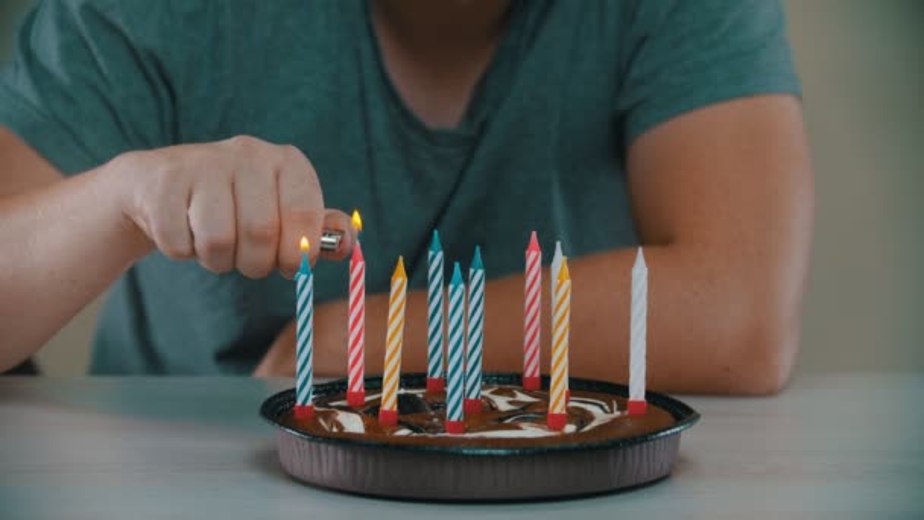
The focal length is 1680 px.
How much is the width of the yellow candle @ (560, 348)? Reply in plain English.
The width of the yellow candle @ (560, 348) is 0.3 inches.
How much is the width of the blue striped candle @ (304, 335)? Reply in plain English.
The width of the blue striped candle @ (304, 335) is 0.3 inches.
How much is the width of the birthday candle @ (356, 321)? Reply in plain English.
The width of the birthday candle @ (356, 321) is 0.3 inches.
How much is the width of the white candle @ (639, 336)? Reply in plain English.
The width of the white candle @ (639, 336) is 0.3 inches.
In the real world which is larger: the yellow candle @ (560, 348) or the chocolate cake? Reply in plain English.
Size-wise, of the yellow candle @ (560, 348) and the chocolate cake, the bigger one is the chocolate cake.
